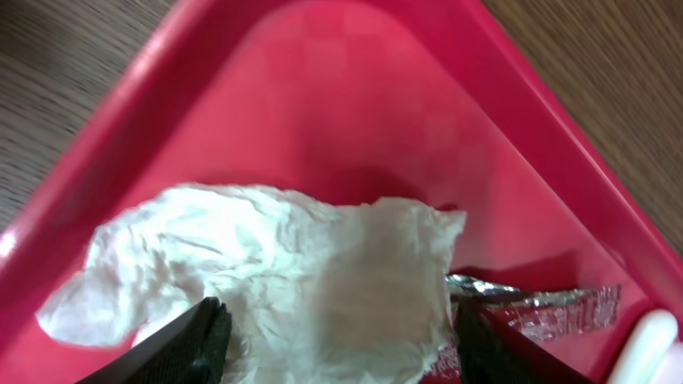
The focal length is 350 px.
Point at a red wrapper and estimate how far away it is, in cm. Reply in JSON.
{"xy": [544, 304], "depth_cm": 14.8}
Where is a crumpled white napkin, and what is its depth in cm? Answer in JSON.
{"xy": [279, 268], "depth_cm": 10.7}
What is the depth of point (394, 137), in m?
0.118
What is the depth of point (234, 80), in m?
0.101
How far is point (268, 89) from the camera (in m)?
0.104
